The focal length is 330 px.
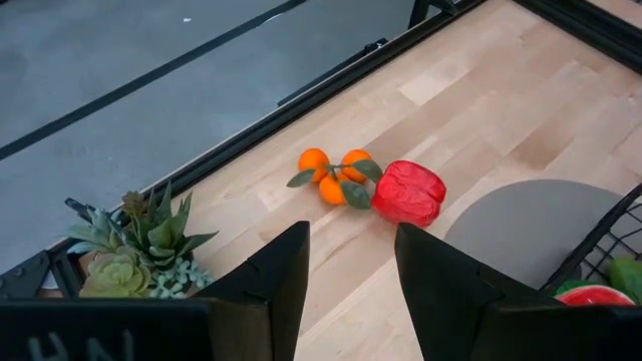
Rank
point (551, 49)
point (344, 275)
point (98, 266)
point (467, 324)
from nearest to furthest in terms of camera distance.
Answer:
point (467, 324)
point (98, 266)
point (344, 275)
point (551, 49)

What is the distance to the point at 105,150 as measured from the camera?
4.876ft

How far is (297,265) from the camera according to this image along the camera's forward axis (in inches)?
3.13

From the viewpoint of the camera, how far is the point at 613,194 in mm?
459

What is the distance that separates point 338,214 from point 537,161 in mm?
314

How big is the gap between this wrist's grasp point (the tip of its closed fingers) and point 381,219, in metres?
0.342

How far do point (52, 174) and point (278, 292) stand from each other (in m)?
1.817

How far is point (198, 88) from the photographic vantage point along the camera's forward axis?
167.1cm

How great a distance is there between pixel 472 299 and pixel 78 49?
2364 mm

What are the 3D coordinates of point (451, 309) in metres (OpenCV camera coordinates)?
(0.028, 0.027, 0.070)

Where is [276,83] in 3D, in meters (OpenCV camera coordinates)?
(-0.247, -0.518, 1.689)

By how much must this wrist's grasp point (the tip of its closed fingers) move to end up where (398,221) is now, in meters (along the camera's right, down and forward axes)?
(0.080, 0.026, 0.280)

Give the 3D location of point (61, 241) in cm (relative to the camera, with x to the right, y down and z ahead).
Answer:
(-32.8, 7.3, 40.2)

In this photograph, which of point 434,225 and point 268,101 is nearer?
point 434,225

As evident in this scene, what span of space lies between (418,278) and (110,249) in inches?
14.10

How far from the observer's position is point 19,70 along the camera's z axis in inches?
67.76

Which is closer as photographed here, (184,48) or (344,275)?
(344,275)

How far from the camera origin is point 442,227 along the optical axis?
43.8 centimetres

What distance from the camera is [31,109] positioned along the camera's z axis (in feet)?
5.244

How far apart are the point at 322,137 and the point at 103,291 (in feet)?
1.099

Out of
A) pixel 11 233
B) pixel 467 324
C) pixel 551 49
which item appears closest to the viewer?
pixel 467 324

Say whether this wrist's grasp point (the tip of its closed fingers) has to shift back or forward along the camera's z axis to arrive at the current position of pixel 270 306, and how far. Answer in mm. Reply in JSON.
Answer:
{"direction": "back", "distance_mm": 52}

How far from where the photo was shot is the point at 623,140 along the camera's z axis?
506 millimetres

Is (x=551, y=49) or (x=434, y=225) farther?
(x=551, y=49)

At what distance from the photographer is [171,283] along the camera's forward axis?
0.333m

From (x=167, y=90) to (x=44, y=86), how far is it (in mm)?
644

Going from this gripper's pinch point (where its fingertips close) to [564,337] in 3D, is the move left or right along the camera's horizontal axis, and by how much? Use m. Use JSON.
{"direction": "right", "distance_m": 0.021}
